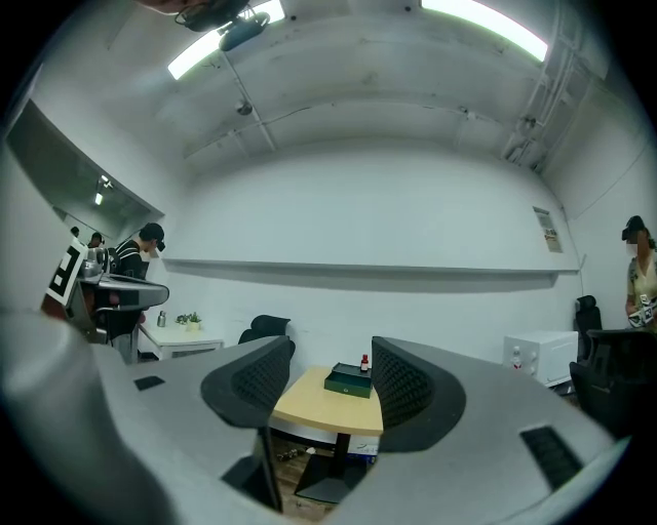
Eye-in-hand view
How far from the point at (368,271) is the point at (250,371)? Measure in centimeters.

116 cm

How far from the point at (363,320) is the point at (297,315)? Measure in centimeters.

51 cm

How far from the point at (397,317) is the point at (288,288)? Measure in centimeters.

88 cm

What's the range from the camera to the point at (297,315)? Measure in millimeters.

1166 mm

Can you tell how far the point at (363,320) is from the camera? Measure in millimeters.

1069 mm

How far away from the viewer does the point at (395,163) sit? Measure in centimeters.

135 cm

